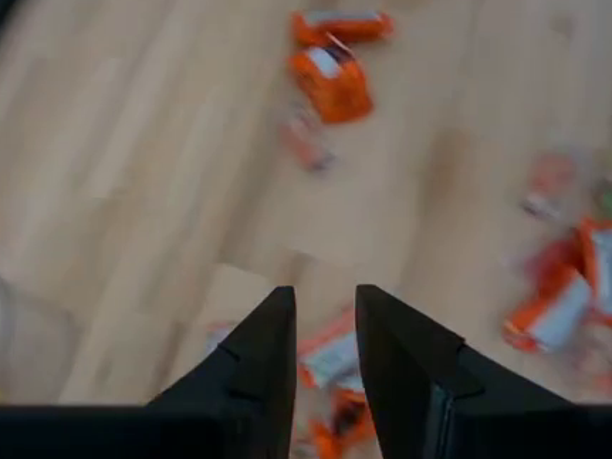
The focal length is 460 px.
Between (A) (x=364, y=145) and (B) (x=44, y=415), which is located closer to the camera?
(B) (x=44, y=415)

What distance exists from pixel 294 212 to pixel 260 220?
27 mm

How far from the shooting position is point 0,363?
307 millimetres

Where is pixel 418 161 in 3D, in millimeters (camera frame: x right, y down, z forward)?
(89, -54, 373)

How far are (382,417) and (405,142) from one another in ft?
1.03

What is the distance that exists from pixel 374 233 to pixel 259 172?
3.97 inches

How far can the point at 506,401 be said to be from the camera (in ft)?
0.19

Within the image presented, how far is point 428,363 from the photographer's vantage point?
0.07m

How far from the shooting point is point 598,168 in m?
0.38

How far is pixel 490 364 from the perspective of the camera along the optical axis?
0.07m

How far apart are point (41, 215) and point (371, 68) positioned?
29.2 centimetres

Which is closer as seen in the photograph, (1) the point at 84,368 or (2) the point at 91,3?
(1) the point at 84,368

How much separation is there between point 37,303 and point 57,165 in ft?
0.36

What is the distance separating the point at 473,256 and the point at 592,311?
8.8 cm

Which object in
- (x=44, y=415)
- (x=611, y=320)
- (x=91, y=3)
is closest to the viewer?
(x=44, y=415)

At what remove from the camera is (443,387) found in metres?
0.06

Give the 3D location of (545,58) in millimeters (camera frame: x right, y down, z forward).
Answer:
(207, -147, 407)

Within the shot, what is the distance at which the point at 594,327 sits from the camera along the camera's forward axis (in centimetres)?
34.2

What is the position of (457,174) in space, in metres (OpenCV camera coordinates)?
(0.120, -0.044, 0.372)

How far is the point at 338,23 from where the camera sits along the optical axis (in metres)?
0.38

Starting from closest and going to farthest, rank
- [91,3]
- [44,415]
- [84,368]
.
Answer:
1. [44,415]
2. [84,368]
3. [91,3]

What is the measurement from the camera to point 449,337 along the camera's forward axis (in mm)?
79

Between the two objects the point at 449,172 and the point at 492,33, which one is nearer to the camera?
the point at 449,172
